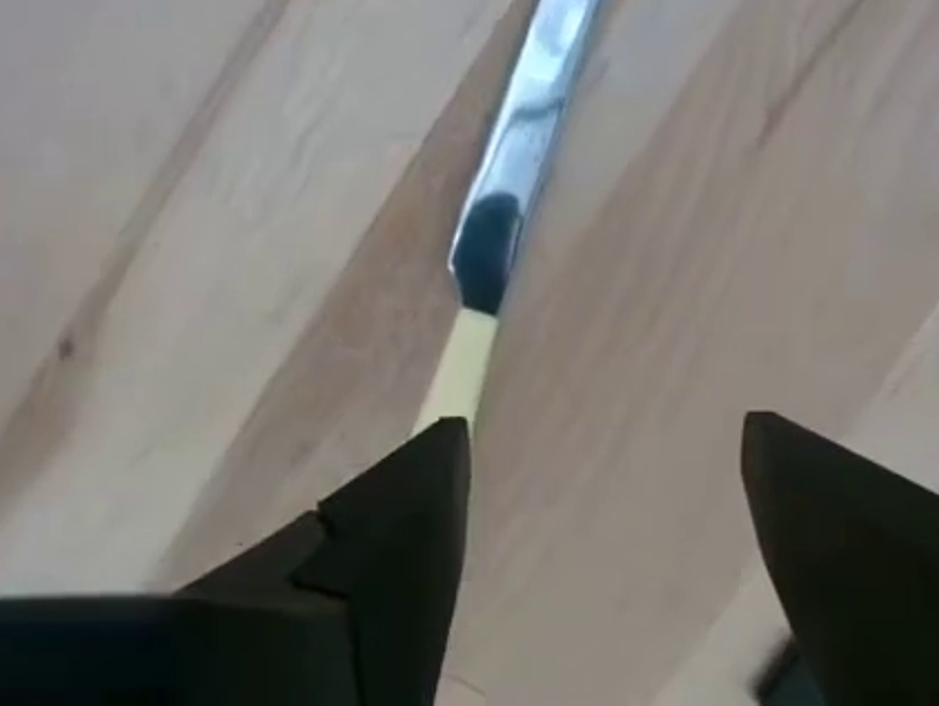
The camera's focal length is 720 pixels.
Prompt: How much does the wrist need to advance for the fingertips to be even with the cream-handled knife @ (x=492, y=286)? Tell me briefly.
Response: 2.9 inches from the fingertips.

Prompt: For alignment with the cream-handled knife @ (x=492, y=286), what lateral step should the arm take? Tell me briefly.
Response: Close to 0.8 inches left.

